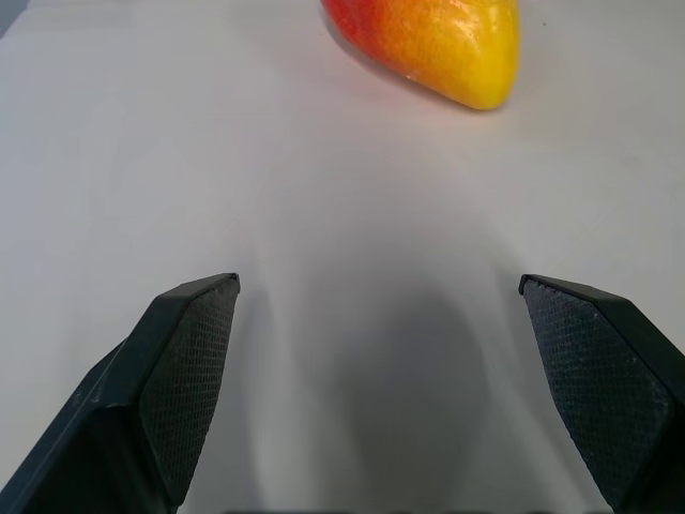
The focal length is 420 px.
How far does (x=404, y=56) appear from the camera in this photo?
160 mm

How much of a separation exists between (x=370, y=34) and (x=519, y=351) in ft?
0.43

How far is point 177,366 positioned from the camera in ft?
0.22

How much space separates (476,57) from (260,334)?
11.8cm

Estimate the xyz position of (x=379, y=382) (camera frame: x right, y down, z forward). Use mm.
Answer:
(10, 32, 110)

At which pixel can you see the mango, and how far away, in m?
[429, 38], 0.151 m

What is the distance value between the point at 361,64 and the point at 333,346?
135 mm

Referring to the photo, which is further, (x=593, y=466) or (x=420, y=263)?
(x=420, y=263)

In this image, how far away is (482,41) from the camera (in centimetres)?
14.4

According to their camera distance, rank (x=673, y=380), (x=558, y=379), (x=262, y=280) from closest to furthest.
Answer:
(x=673, y=380)
(x=558, y=379)
(x=262, y=280)

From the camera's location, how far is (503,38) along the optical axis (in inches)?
5.67

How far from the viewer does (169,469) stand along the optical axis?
6.5cm

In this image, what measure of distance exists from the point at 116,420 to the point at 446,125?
150 millimetres

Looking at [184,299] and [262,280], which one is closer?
[184,299]

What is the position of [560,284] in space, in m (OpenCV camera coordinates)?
(0.046, 0.005, 0.090)

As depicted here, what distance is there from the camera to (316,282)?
0.13m

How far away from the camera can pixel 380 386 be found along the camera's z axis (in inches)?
4.31

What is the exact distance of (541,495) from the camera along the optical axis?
0.09m
